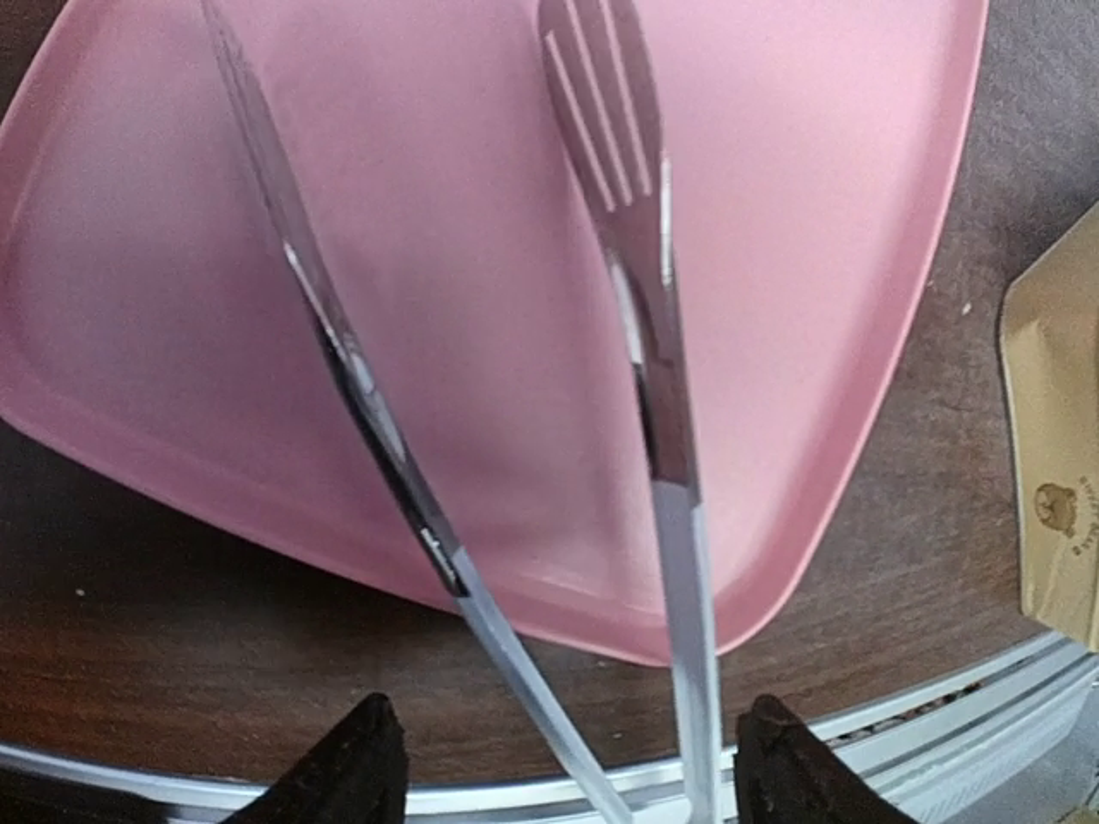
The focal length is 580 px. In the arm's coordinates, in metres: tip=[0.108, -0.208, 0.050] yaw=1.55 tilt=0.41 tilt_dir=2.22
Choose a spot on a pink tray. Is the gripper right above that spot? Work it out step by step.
Pink tray: at (162, 361)
Spot straight below the gripper: (523, 639)
Error right in the picture ≈ -0.075 m
Error up in the picture ≈ 0.065 m
Picture right, in the arm's axes = (cos(yaw), sin(yaw)) = (cos(1.55), sin(1.55)) = (0.021, 1.000)
Picture up, in the arm's axes = (-sin(yaw), cos(yaw)) = (-1.000, 0.021)
Move = error right · picture right + error up · picture up = -0.075 · (0.021, 1.000) + 0.065 · (-1.000, 0.021) = (-0.067, -0.074) m
Goal = tip + move = (0.108, -0.208) + (-0.067, -0.074) = (0.041, -0.282) m
Distance to move = √((-0.067)² + (-0.074)²) = 0.100 m
Lined up (within 0.02 m)? 0.100 ≥ 0.02, so no
